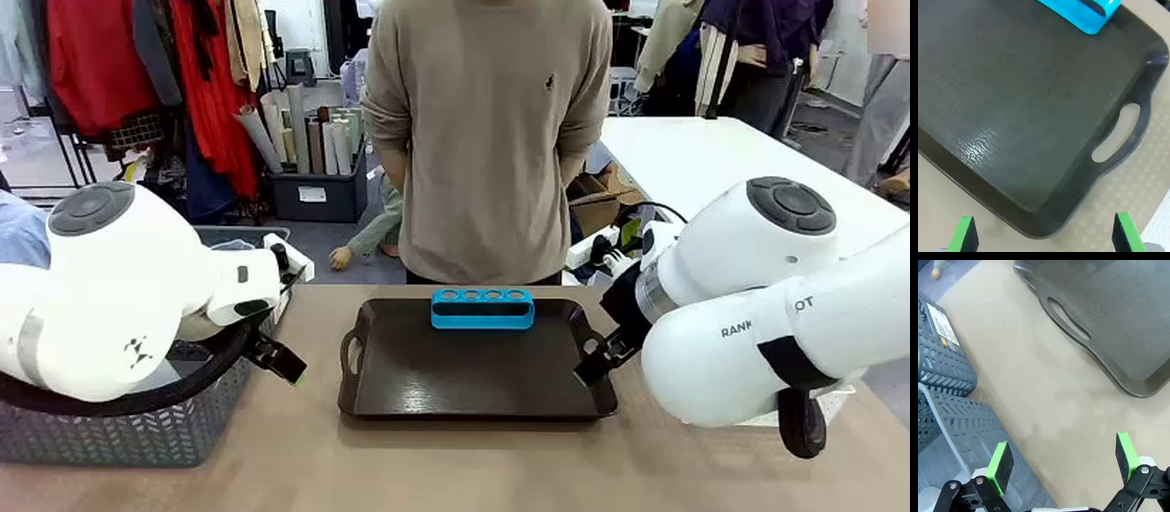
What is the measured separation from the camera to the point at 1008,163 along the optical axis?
0.839 feet

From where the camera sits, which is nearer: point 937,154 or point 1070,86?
point 937,154

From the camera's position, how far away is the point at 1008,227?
245mm

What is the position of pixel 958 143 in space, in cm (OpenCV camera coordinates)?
(-8.7, 1.7, 25.1)

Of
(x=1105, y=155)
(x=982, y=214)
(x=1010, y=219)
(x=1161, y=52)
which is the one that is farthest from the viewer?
(x=1161, y=52)

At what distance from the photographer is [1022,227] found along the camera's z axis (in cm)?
22.0

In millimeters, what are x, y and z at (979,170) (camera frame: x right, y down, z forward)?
(-64, 45, 249)

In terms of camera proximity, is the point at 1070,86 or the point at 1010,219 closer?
the point at 1010,219

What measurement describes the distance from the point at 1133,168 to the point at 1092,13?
0.602 feet

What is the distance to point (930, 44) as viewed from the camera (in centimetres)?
27.0

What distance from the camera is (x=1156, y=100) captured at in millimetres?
307

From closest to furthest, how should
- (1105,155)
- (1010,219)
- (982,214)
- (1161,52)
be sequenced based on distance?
(1010,219) → (982,214) → (1105,155) → (1161,52)

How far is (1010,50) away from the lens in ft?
0.930

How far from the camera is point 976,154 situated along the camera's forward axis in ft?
0.828

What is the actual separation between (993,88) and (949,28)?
0.096 meters

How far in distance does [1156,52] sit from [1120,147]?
146 mm

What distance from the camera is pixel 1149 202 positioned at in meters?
0.274

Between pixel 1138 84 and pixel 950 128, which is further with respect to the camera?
pixel 1138 84

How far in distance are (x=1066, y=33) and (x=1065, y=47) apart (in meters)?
0.021

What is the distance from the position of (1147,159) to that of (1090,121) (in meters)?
0.084

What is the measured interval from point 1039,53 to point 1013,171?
13.7 cm

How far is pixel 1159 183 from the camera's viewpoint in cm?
28.1

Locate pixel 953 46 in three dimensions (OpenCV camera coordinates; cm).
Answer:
(-10.3, -9.3, 27.4)
